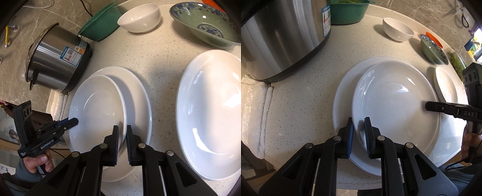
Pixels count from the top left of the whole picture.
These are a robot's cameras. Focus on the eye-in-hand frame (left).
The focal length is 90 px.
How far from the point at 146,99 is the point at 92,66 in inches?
8.53

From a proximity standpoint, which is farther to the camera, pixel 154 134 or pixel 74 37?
pixel 74 37

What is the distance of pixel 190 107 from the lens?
0.085 meters

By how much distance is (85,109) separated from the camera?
204 mm

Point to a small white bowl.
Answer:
(139, 18)

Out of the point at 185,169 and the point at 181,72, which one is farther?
the point at 181,72

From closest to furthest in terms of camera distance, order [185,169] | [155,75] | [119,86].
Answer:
[185,169], [155,75], [119,86]

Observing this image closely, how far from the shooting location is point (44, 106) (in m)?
0.383

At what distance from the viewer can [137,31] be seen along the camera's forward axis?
0.151m

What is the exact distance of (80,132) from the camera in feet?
0.633

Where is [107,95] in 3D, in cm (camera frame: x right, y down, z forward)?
(-2.6, -1.6, 16.7)

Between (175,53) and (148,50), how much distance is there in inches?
2.08

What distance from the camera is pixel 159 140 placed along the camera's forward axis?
10.4 centimetres

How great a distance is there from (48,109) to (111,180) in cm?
48.3

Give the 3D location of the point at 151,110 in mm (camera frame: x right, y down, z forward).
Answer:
(42, 8, 121)

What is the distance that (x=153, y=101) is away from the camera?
123 millimetres

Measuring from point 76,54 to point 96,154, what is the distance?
27.0 cm

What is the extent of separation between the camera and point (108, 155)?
70mm
